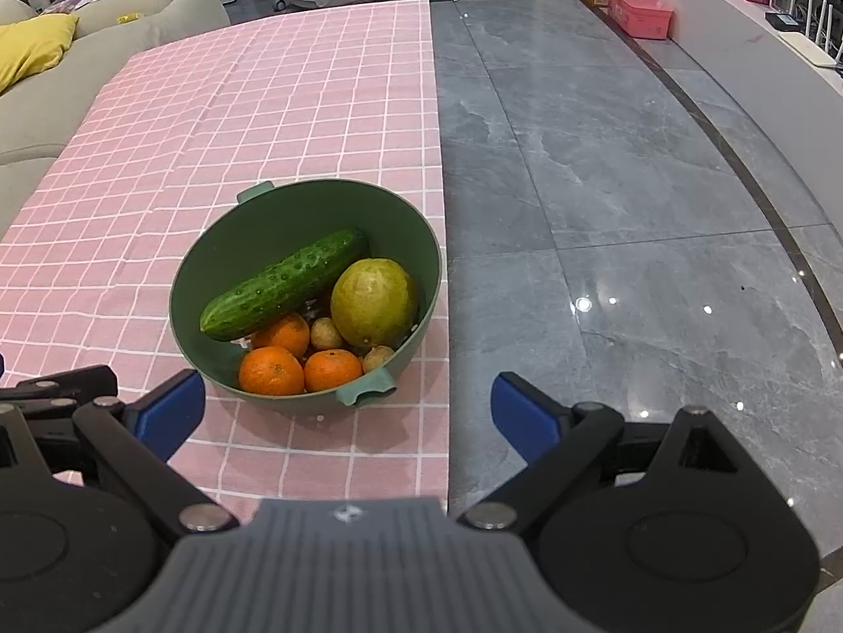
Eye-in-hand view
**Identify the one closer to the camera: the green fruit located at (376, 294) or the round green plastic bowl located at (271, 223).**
the green fruit

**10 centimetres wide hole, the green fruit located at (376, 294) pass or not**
yes

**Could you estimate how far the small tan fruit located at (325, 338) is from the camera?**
14.4 inches

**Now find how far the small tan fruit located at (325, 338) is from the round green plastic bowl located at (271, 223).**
4.4 inches

